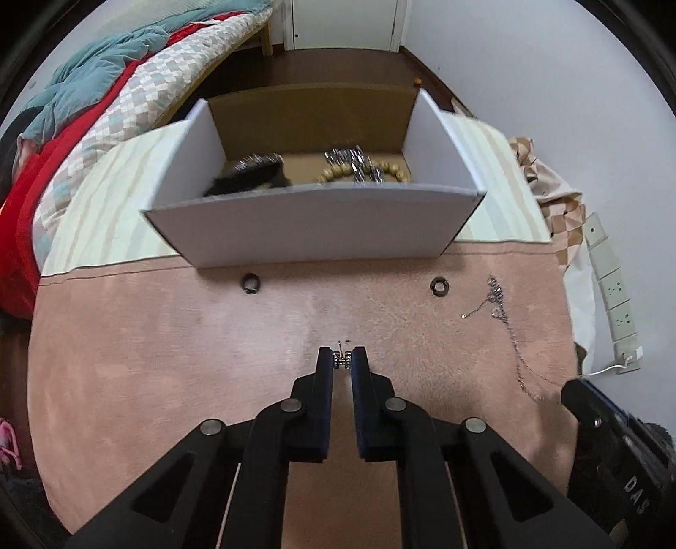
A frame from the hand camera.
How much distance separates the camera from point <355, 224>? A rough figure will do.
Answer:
134 mm
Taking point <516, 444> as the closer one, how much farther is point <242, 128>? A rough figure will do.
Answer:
52 mm
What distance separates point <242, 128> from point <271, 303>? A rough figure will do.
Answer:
151 mm
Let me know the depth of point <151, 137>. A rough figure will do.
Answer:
235 mm
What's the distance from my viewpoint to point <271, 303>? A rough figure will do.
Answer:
160 mm
